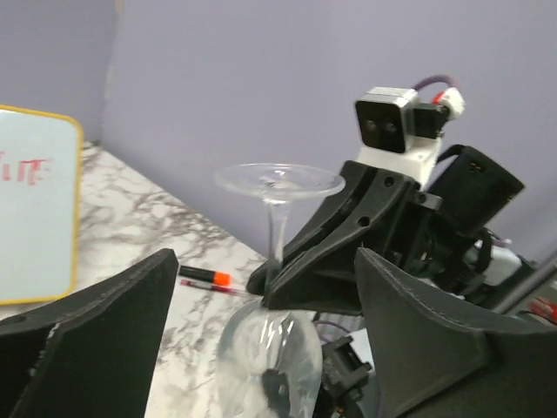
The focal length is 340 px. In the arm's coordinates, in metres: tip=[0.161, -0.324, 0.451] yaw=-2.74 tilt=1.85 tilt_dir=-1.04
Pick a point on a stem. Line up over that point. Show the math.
Stem: pixel (277, 208)
Going straight down, the gripper lands: below the picture
Error right in the picture ≈ 0.003 m
Error up in the picture ≈ 0.035 m
Picture right, in the arm's axes = (cos(yaw), sin(yaw)) = (cos(-2.74), sin(-2.74)) = (-0.920, -0.391)
Picture up, in the arm's axes = (-sin(yaw), cos(yaw)) = (0.391, -0.920)
Move = error right * picture right + error up * picture up = 0.003 * (-0.920, -0.391) + 0.035 * (0.391, -0.920) = (0.011, -0.033) m
New position = tip + move = (0.161, -0.324) + (0.011, -0.033) = (0.172, -0.357) m
Distance to move = sqrt(0.011^2 + (-0.033)^2) = 0.035 m
Lined up to begin with (within 0.02 m)? 0.035 >= 0.02, so no
